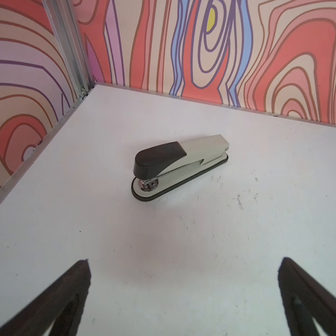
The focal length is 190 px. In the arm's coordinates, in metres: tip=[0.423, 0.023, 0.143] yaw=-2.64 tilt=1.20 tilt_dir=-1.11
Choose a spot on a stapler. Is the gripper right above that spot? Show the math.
Stapler: at (180, 162)
Spot straight below the gripper: (167, 309)
Error right in the picture ~ 0.010 m
Error up in the picture ~ 0.139 m
Picture right, in the arm's axes = (cos(yaw), sin(yaw)) = (cos(-2.64), sin(-2.64)) = (-0.877, -0.481)
Picture up, in the arm's axes = (-sin(yaw), cos(yaw)) = (0.481, -0.877)
Move = error right * picture right + error up * picture up = 0.010 * (-0.877, -0.481) + 0.139 * (0.481, -0.877) = (0.058, -0.127) m
New position = tip + move = (0.423, 0.023) + (0.058, -0.127) = (0.481, -0.104) m
Length of the move = sqrt(0.058**2 + (-0.127)**2) = 0.140 m
Lined up (within 0.02 m)? 0.140 >= 0.02, so no
